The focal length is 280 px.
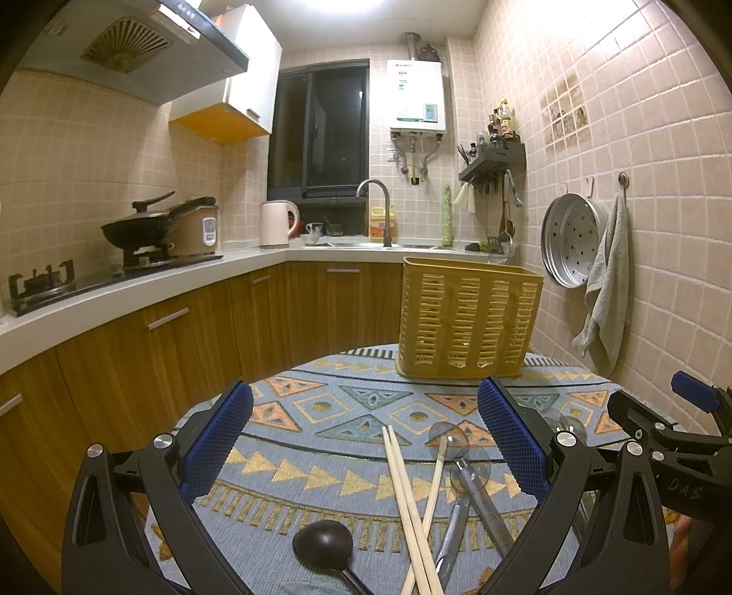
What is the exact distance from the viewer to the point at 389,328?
126.9 centimetres

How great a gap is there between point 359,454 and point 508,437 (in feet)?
0.59

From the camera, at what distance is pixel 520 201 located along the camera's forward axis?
3.193 feet

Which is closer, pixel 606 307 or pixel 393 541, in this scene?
pixel 393 541

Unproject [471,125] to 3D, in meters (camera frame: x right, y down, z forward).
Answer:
(0.635, -1.066, 1.359)

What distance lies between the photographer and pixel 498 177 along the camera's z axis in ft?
3.70

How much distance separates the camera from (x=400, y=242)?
169.3 centimetres

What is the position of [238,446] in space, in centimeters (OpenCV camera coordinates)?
(-11.7, 13.1, 21.4)

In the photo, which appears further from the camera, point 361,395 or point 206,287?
point 206,287

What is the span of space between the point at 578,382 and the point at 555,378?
0.04 m

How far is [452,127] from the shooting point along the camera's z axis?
1481 millimetres

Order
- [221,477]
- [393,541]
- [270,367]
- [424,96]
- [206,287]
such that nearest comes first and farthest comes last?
[393,541]
[221,477]
[206,287]
[270,367]
[424,96]

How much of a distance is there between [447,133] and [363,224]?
82.3 centimetres

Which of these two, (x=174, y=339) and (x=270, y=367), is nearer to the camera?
(x=174, y=339)

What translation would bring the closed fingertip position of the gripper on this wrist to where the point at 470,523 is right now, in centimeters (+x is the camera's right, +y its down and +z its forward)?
(7.5, 12.4, 1.5)

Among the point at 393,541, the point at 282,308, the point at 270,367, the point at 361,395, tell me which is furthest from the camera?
the point at 282,308

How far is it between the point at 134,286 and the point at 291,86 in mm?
1936

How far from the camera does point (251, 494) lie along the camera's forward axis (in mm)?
166

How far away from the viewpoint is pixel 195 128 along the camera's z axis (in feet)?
3.48

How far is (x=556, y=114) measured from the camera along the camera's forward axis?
0.62 meters

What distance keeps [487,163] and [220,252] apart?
4.365 ft

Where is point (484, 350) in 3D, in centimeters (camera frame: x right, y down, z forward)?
(15.5, 6.3, 34.4)

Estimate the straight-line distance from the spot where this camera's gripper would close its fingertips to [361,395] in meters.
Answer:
0.20

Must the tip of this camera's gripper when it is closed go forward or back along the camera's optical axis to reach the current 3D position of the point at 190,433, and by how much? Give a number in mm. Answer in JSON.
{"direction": "back", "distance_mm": 64}

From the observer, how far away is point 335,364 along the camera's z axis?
0.38 m

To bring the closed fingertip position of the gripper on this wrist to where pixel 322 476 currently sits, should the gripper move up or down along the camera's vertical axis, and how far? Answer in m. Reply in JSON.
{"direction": "down", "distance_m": 0.106}

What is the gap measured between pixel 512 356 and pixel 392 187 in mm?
1538
